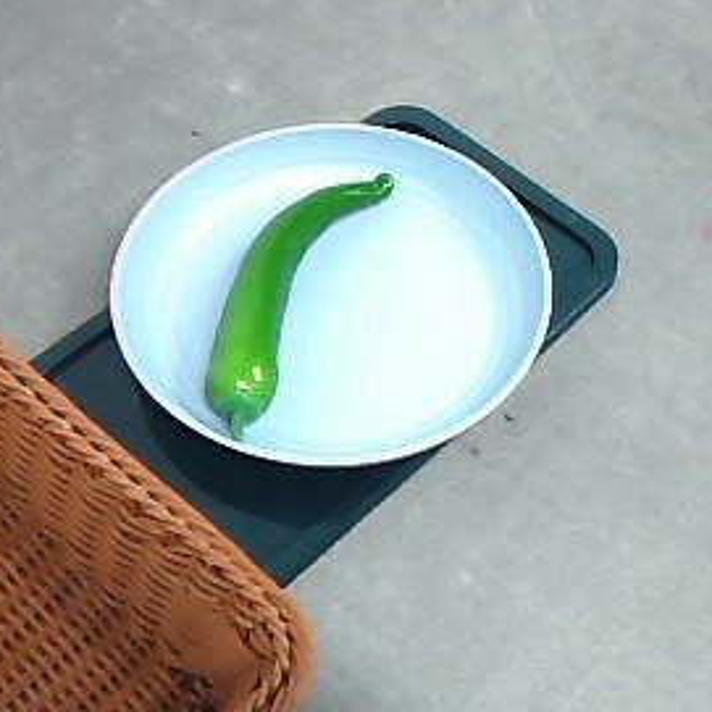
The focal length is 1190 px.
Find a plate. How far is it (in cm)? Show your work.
Location: (416, 313)
Opposite edges: (111, 295), (550, 295)
Size in pixels = 550 - 111 = 439 px
Real size ≈ 20.2 cm
Distance from the camera = focal length × real size / size in pixels = 1190 × 20.2 / 439 = 54.8 cm
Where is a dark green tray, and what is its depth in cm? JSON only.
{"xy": [282, 511], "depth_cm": 52.3}
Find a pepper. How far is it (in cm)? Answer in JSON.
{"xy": [240, 377], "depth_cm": 52.4}
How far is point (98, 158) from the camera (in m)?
0.62
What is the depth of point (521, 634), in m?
0.50
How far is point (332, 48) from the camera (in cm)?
67.3
